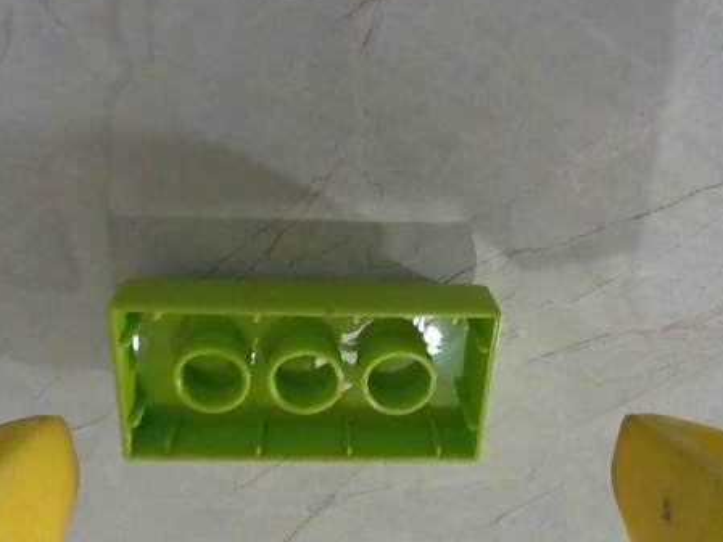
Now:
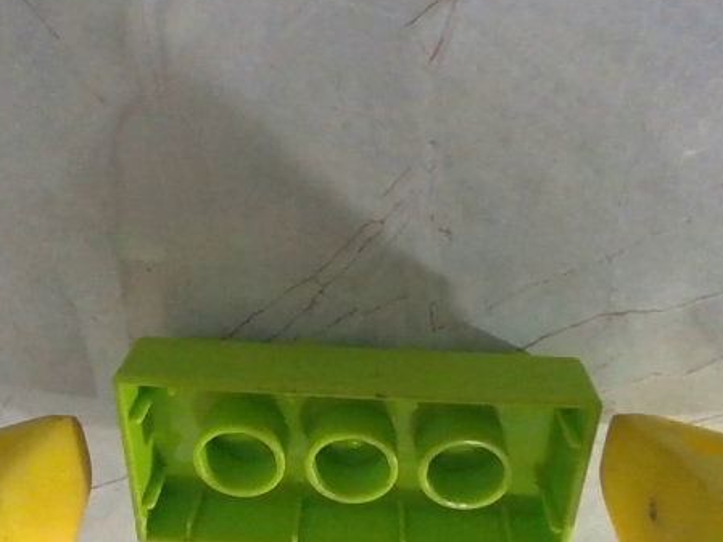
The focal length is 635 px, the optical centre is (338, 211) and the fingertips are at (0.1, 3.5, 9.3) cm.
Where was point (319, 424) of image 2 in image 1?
[277, 349]
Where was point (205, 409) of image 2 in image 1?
[181, 339]
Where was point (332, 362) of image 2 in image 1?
[288, 292]
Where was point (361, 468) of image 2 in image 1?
[313, 389]
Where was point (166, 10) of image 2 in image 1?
[153, 5]
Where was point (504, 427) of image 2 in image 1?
[430, 346]
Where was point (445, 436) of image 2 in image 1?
[381, 351]
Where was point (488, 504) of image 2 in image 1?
[418, 409]
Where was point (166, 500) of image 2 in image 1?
[148, 423]
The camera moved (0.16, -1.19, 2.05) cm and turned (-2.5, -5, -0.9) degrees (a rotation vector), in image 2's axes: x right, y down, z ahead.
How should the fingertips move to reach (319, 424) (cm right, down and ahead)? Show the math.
Match in image 1: (277, 349)
Lens distortion: small
With the camera's turn undone = (277, 349) rotated by (2.5, 5, 0.9) degrees = (331, 319)
Parallax in y = 319 - 424 = -105 px
Pixels from centre = 319 - 211 = 108 px
Depth = (focal length * move down - pixels from centre * move ahead) / parallax = (635 * (-1.19) - 108 * 2.05) / (-105) = (-755.65 - 221.4) / (-105) = -977.05 / (-105) = 9.3 cm
Right of the camera = (x - centre x) * depth / focal length = (319 - 338) * 9.3 / 635 = -0.3 cm
Down from the camera = (y - centre y) * depth / focal length = (424 - 211) * 9.3 / 635 = 3.1 cm
From the fingertips = (right, down, depth) - fingertips = (-0.3, 3.1, 9.3) - (0.1, 3.5, 9.3) = (-0.4, -0.4, 0.0) cm
Would the fingertips close on that exact spot? yes
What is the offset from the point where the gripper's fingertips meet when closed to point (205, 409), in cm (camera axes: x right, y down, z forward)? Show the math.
Match in image 1: (181, 339)
Lens distortion: small
With the camera's turn undone = (181, 339) rotated by (2.5, 5, 0.9) degrees = (238, 306)
Parallax in y = 306 - 409 = -103 px
Pixels from centre = 306 - 211 = 95 px
Depth = (focal length * move down - pixels from centre * move ahead) / parallax = (635 * (-1.19) - 95 * 2.05) / (-103) = (-755.65 - 194.75) / (-103) = -950.4 / (-103) = 9.2 cm
Right of the camera = (x - centre x) * depth / focal length = (205 - 338) * 9.2 / 635 = -1.9 cm
Down from the camera = (y - centre y) * depth / focal length = (409 - 211) * 9.2 / 635 = 2.9 cm
From the fingertips = (right, down, depth) - fingertips = (-1.9, 2.9, 9.2) - (0.1, 3.5, 9.3) = (-2.0, -0.6, -0.1) cm
Would the fingertips close on that exact spot? maybe
